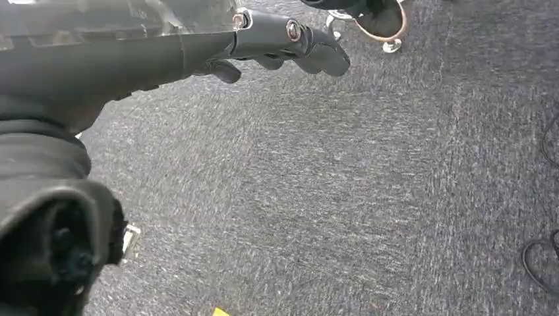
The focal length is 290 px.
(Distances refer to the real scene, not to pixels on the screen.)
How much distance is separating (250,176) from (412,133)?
1.427 ft

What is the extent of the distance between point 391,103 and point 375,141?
10.8cm

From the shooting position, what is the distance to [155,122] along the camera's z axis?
122.2cm

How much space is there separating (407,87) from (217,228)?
24.23 inches

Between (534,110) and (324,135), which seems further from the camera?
(324,135)

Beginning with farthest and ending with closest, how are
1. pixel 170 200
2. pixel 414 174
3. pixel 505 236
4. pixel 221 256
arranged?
pixel 170 200
pixel 221 256
pixel 414 174
pixel 505 236

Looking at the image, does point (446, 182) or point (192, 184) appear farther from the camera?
point (192, 184)

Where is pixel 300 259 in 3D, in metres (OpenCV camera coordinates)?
(0.050, 0.224, 0.637)

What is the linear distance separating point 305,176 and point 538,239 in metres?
0.45

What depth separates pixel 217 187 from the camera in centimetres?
86.9

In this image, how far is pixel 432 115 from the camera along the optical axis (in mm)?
629

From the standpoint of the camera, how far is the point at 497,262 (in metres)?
0.47

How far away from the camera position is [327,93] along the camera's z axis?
0.81 meters

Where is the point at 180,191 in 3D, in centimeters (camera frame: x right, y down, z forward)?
(-32.1, 10.8, 94.1)

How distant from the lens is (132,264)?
0.90 meters

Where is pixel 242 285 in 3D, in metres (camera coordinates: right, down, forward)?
(-0.087, 0.303, 0.683)

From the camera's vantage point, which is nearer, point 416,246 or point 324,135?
point 416,246

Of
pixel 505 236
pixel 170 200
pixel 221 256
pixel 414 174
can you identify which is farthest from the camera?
pixel 170 200

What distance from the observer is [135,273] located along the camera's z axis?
2.873 feet

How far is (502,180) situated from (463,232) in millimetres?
118

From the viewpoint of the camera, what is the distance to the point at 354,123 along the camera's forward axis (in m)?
0.72

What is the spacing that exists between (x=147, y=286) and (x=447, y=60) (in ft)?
3.29

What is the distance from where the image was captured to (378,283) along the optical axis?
54.0cm
